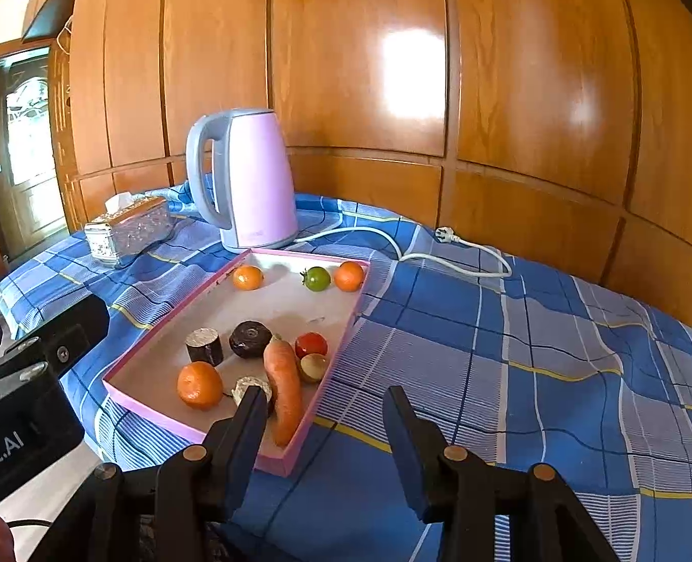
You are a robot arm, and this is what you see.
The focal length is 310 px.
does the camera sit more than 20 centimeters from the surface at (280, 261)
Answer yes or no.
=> yes
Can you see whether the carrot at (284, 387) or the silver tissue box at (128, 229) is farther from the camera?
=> the silver tissue box
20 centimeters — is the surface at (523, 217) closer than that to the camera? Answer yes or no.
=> no
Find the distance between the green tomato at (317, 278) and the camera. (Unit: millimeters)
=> approximately 388 millimeters
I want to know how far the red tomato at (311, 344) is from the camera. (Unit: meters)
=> approximately 0.280 meters
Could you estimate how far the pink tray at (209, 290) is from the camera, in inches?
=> approximately 14.4 inches
